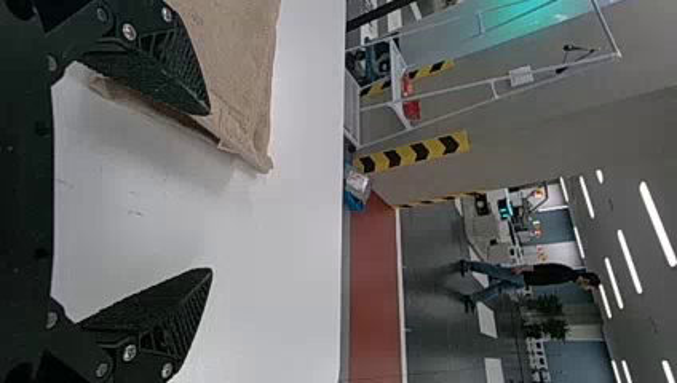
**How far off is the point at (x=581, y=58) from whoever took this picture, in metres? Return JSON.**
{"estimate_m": 1.92}

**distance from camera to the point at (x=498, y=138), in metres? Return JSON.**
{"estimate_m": 2.06}

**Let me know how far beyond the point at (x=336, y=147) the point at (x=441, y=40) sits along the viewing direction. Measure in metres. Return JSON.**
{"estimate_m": 1.96}

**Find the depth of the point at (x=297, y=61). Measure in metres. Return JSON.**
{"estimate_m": 0.44}

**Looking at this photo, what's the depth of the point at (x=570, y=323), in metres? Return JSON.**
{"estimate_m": 12.11}

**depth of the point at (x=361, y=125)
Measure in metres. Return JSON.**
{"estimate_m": 2.56}

